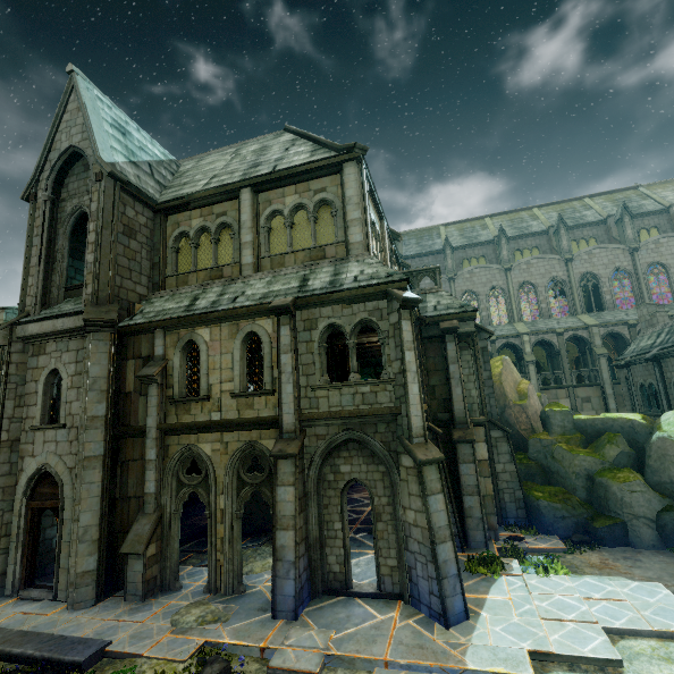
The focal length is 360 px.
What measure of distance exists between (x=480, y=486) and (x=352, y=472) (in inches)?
214

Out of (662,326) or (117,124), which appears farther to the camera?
(662,326)

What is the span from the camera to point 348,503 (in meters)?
19.7

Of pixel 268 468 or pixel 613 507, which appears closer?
pixel 268 468

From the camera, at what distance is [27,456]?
12491 mm

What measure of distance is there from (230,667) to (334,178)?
1415 cm

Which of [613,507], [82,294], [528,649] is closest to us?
[528,649]

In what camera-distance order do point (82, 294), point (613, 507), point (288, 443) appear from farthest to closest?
1. point (82, 294)
2. point (613, 507)
3. point (288, 443)

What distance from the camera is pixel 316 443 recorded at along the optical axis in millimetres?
10477

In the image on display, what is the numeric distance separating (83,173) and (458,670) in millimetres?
19586

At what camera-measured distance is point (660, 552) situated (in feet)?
37.0

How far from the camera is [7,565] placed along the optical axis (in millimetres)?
11920

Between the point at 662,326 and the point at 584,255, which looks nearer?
the point at 662,326

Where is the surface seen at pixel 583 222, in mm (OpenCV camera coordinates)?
(28671, -13223, 41428)

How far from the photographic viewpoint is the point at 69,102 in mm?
14951

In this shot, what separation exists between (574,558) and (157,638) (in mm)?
12123

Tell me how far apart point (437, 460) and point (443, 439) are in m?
5.29

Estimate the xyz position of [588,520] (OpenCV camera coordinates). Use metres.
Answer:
(8.97, 6.53, 12.66)

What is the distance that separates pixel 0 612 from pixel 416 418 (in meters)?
13.2

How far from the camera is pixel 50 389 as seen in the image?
12899 mm

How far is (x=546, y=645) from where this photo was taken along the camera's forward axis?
7187mm

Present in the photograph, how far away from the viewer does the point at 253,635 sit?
8.38m

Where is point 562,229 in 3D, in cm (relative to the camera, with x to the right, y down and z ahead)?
(2450, -1164, 3884)
